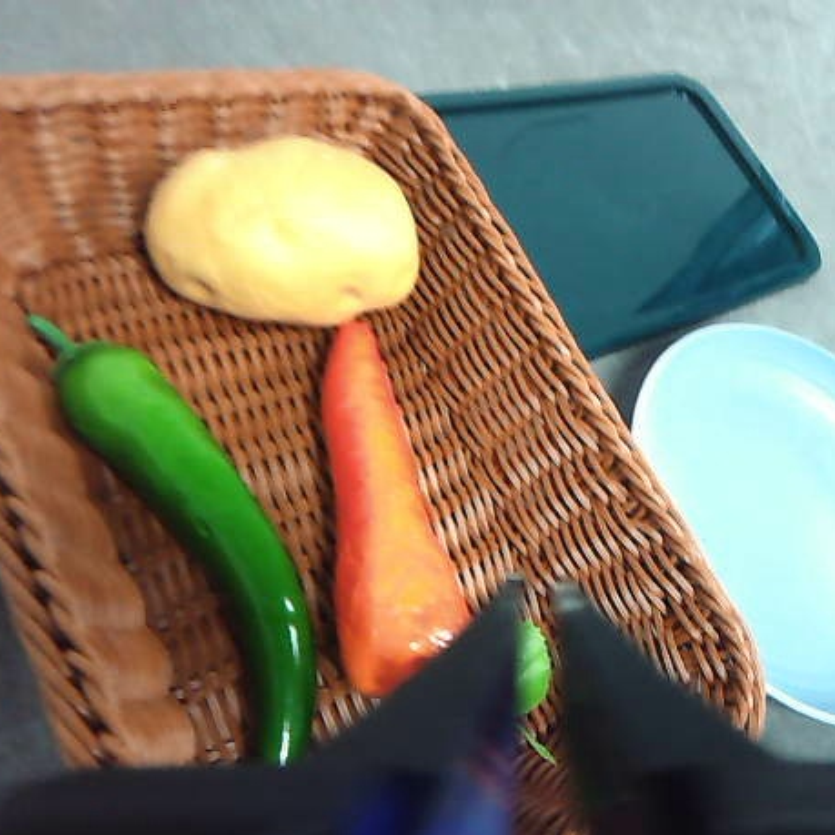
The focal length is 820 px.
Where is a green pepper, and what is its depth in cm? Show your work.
Position in the image: (201, 501)
Edges: (97, 343), (310, 722)
Apparent size = √((310 − 97)² + (722 − 343)²) = 435 px
Real size ≈ 13.3 cm
Distance from the camera = focal length × real size / apparent size = 820 × 13.3 / 435 = 25.1 cm
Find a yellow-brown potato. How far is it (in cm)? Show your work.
Position in the image: (284, 231)
Edges: (145, 214), (416, 243)
Apparent size = √((416 − 145)² + (243 − 214)²) = 273 px
Real size ≈ 9.1 cm
Distance from the camera = focal length × real size / apparent size = 820 × 9.1 / 273 = 27.3 cm
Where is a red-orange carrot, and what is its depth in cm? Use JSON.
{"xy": [381, 526], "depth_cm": 26.8}
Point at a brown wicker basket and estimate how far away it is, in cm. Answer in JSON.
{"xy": [544, 439], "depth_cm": 31.4}
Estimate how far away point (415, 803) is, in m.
0.06
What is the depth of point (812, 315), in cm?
49.9
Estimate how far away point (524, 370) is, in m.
0.32
